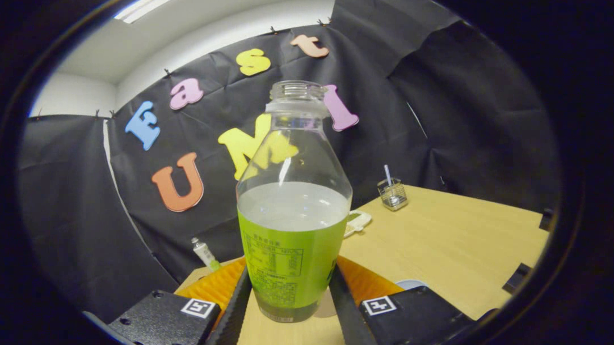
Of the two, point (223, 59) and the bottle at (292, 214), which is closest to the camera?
The bottle at (292, 214)
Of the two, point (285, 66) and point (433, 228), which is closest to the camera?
Point (433, 228)
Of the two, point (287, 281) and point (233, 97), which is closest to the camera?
Point (287, 281)
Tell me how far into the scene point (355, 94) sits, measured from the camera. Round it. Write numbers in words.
Eighty-seven centimetres
